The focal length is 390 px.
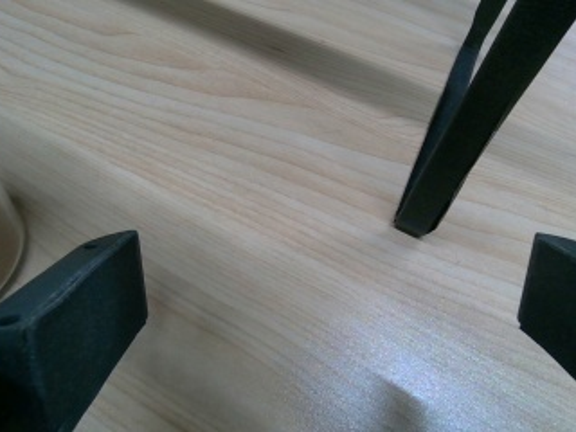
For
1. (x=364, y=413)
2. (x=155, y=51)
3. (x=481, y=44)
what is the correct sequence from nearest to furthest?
1. (x=364, y=413)
2. (x=155, y=51)
3. (x=481, y=44)

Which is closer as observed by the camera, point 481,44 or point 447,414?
point 447,414

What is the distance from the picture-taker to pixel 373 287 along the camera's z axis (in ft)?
0.44

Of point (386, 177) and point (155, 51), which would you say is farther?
point (155, 51)

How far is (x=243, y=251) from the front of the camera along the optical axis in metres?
0.14

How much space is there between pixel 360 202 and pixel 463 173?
4.6 centimetres

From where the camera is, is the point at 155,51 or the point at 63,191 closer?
the point at 63,191

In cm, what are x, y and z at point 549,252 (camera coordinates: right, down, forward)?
(5.5, 0.8, 8.0)

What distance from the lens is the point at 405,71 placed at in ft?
0.78

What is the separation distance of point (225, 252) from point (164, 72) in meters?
0.11

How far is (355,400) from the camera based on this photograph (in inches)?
4.27

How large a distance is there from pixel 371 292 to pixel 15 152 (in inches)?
5.57

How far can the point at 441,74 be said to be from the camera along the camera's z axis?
24.2cm

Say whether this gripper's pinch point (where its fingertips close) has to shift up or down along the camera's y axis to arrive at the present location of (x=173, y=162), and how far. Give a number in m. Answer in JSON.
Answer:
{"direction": "up", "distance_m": 0.028}

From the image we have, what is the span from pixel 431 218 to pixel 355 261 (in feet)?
0.10

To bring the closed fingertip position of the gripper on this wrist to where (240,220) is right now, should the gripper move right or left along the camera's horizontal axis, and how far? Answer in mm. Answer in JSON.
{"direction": "left", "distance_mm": 29}

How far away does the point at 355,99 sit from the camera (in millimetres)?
208

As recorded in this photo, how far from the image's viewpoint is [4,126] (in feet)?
0.51

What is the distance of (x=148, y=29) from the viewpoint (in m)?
0.22

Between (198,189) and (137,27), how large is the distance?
13.0cm

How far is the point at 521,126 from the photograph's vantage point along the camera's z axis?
0.22 m

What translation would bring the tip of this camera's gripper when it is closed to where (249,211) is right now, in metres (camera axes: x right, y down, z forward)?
(-0.026, -0.008, 0.035)

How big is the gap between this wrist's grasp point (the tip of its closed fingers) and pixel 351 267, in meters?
0.03

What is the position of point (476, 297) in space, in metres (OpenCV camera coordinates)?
(0.067, 0.029, 0.137)

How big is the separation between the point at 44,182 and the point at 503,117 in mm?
152

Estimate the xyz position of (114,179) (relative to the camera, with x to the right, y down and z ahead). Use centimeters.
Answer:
(-6.5, -1.4, 14.7)

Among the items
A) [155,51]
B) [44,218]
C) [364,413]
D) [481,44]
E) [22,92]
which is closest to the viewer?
[364,413]
